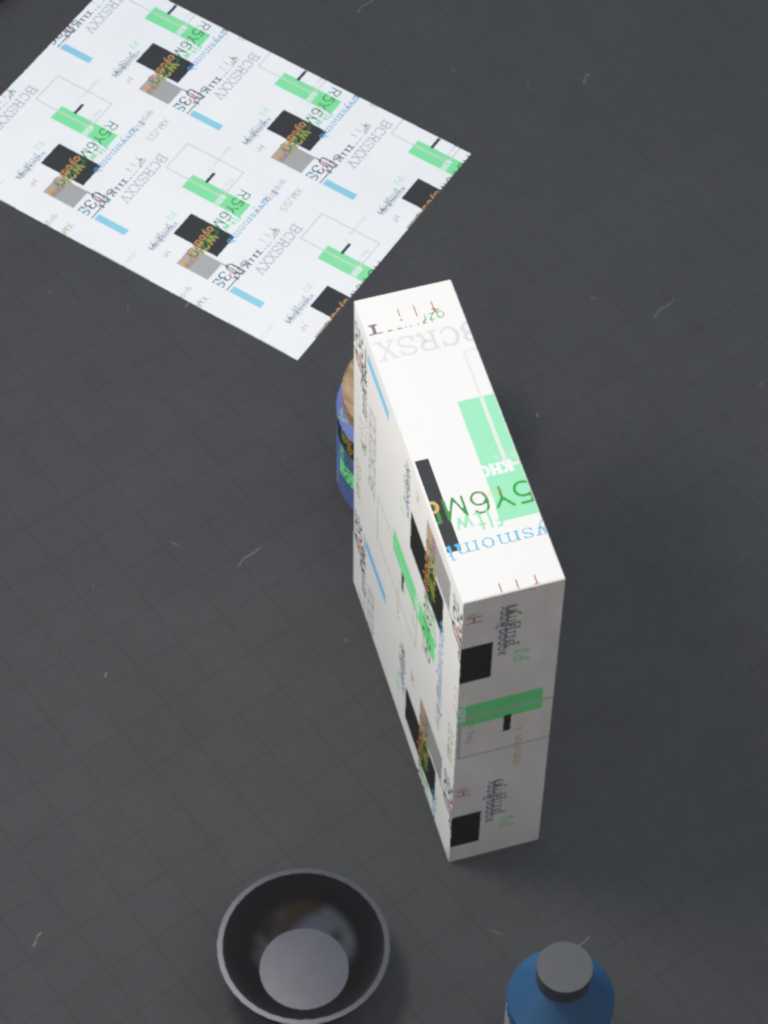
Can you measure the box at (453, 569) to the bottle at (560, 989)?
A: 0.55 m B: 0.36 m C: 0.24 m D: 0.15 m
C: 0.24 m
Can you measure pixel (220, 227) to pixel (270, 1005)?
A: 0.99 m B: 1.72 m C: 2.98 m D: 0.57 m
D: 0.57 m
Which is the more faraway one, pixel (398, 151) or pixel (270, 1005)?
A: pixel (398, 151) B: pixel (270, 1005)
A: pixel (398, 151)
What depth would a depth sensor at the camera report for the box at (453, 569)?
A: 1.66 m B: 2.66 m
A: 1.66 m
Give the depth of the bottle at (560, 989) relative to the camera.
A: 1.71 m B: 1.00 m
A: 1.71 m
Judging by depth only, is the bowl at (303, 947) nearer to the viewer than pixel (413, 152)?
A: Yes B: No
A: Yes
